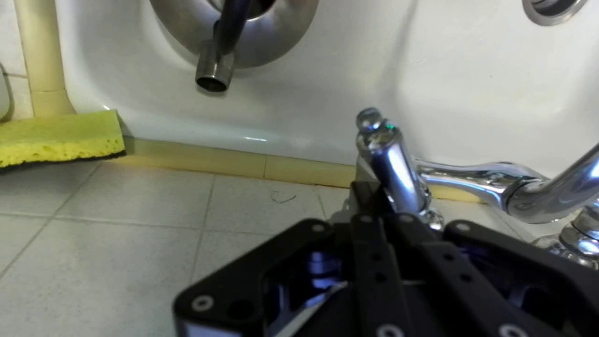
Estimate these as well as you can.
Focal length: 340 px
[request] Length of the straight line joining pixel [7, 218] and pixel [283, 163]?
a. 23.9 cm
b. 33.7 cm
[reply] a
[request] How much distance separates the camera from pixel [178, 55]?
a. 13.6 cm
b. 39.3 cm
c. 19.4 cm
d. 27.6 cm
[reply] b
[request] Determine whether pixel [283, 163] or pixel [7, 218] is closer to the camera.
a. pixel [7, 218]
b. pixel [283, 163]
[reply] a
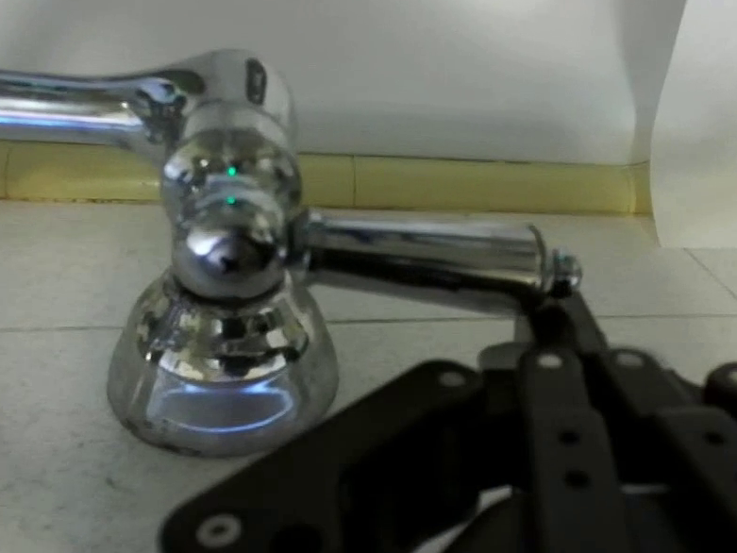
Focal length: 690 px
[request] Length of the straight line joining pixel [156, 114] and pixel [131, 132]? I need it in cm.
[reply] 0.9 cm
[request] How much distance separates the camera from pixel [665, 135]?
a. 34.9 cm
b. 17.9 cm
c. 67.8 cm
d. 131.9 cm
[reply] a
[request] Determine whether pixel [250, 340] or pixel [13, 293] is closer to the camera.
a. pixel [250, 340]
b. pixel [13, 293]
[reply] a
